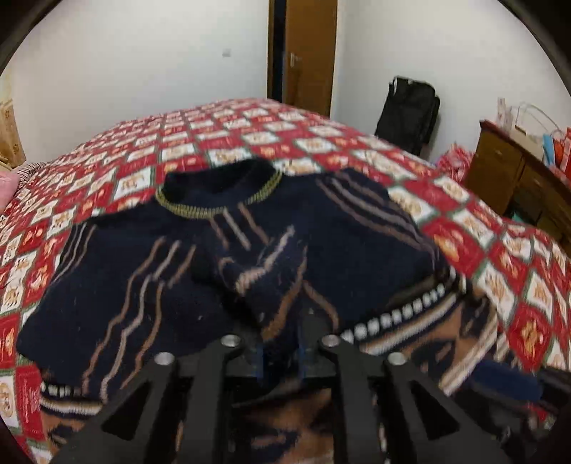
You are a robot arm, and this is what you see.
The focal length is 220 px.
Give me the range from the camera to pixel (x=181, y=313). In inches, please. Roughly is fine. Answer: Approximately 5 inches.
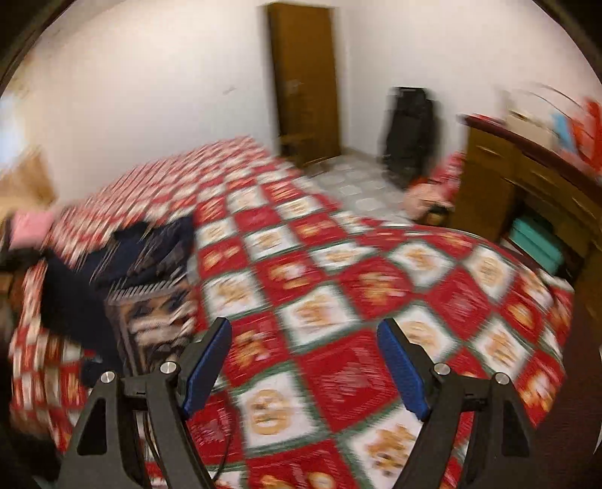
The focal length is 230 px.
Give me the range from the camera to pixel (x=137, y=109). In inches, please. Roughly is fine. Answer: Approximately 56 inches.
